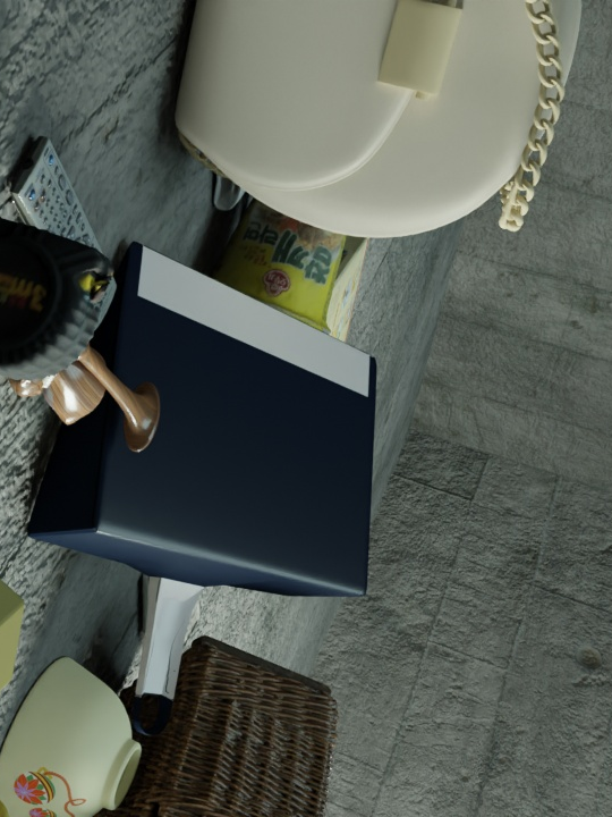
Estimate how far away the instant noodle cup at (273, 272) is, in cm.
76.2
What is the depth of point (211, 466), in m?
0.624
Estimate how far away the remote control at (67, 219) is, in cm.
52.1
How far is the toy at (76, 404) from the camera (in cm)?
53.1
